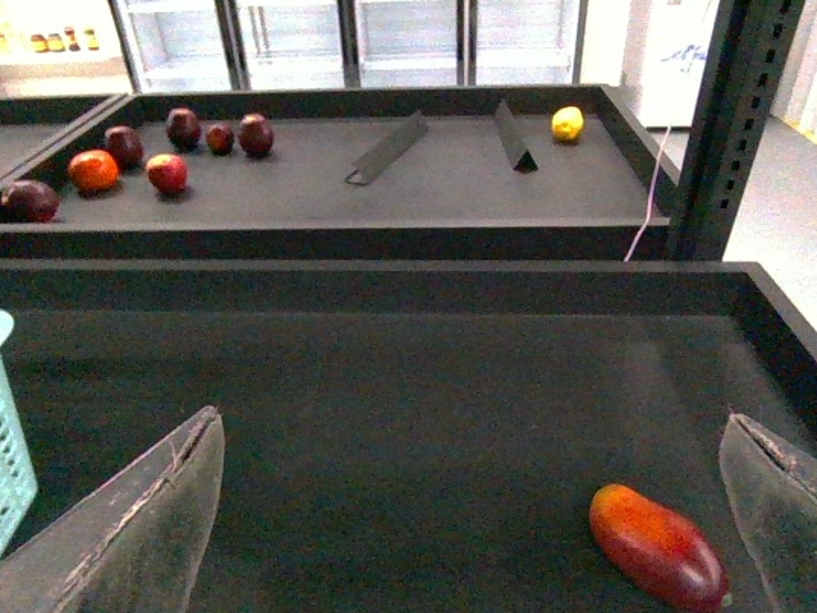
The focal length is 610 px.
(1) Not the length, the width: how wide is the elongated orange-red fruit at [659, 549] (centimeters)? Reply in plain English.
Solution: The true width of the elongated orange-red fruit at [659, 549] is 6.8 centimeters.
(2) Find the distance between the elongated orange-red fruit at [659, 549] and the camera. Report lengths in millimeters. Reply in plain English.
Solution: Measured from the camera, the elongated orange-red fruit at [659, 549] is 468 millimeters away.
